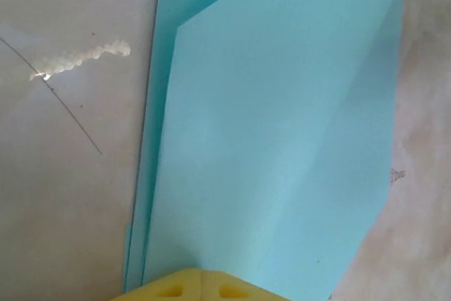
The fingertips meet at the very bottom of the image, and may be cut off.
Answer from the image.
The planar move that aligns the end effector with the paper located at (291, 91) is 2.3 centimeters right and 3.5 centimeters up.
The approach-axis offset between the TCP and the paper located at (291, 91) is 3.3 centimeters.
